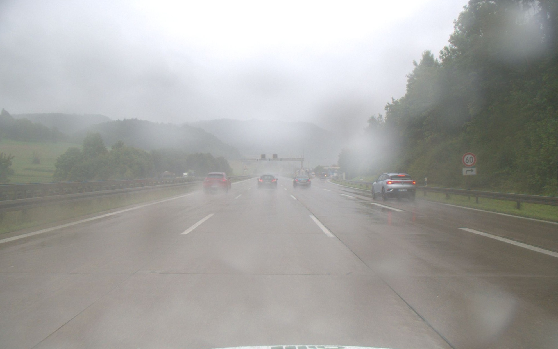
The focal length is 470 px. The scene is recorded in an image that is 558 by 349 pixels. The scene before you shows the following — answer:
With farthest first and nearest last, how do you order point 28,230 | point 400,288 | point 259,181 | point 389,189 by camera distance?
point 259,181, point 389,189, point 28,230, point 400,288

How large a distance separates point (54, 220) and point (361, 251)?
10.4 meters

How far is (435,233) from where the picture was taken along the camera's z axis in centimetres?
2575

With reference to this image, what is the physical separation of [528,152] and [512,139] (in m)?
6.60

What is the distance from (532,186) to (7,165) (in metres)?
55.5

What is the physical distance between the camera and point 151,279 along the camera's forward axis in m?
6.96

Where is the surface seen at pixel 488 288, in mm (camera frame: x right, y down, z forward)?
(2814, 1523, 6447)

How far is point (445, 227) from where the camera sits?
25.6 meters

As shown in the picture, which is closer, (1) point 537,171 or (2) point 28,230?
(2) point 28,230

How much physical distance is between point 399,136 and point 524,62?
24937 mm

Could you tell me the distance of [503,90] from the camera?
45017 millimetres

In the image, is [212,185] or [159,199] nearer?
[159,199]

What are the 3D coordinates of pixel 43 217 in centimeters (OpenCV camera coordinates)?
(-735, 135, 1437)

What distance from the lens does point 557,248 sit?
9.99m

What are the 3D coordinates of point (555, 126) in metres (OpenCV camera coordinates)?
(16.11, -2.53, 27.77)

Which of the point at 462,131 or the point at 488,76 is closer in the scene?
the point at 462,131

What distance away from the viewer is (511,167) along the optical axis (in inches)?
1214

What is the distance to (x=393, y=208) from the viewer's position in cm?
2173

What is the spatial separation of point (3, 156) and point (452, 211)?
5245 centimetres

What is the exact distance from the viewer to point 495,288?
648 cm

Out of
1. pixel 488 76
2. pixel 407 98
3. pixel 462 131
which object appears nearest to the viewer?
pixel 462 131

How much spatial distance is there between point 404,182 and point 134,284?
70.0 feet

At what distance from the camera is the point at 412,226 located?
84.7 feet
